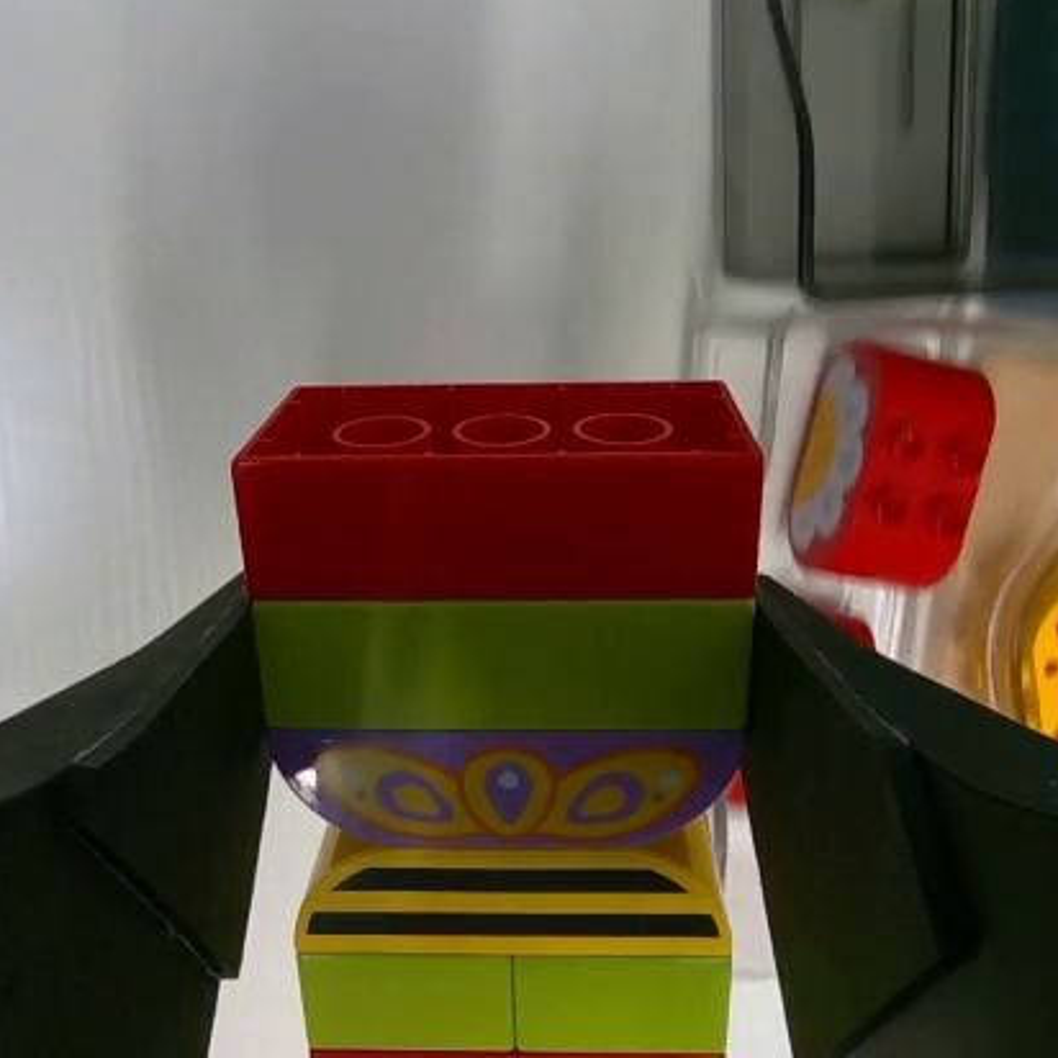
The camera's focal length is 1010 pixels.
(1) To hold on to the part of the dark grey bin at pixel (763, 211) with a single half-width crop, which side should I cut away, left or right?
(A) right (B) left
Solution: B
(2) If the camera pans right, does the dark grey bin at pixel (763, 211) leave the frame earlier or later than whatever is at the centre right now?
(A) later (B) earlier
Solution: A
